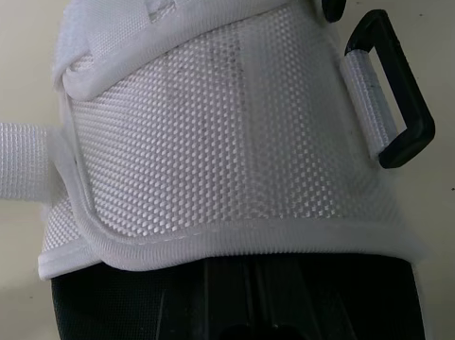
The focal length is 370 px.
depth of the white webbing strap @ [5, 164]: 9.8cm.
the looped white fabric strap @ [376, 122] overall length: 2.5cm.
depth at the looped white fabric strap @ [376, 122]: 8.6cm.
